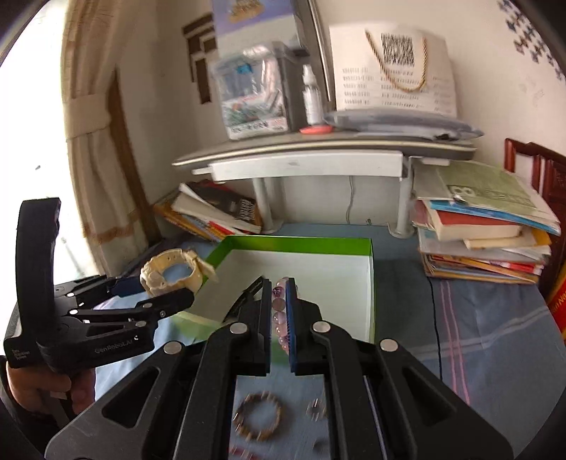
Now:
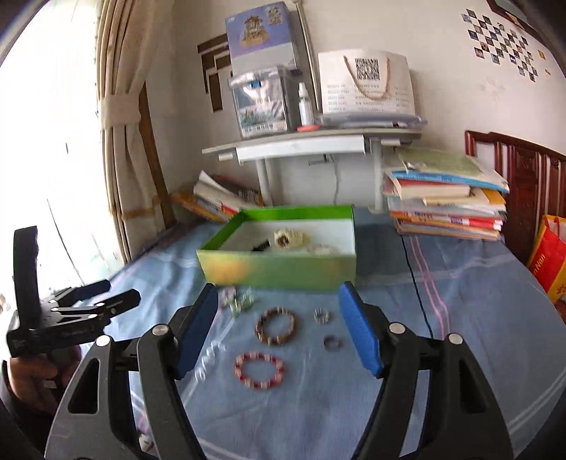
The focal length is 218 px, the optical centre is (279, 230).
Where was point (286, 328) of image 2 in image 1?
[271, 421]
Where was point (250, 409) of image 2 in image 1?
out of view
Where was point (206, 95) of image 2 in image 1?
[192, 84]
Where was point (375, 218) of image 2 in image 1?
[398, 248]
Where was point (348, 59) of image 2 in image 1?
[372, 35]
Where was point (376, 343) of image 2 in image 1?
on the gripper
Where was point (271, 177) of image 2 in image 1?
[271, 187]
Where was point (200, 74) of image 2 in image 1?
[185, 60]
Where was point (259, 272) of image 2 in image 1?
hidden
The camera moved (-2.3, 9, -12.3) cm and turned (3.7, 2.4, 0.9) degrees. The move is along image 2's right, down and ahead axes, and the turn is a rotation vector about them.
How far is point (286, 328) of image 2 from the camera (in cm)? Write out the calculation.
Same point in image 1: (271, 421)
Lens distortion: too large to triangulate
Depth by eye: about 28.4 cm
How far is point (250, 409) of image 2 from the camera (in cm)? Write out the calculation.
Same point in image 1: out of view, so can't triangulate
Depth by eye: about 17.7 cm
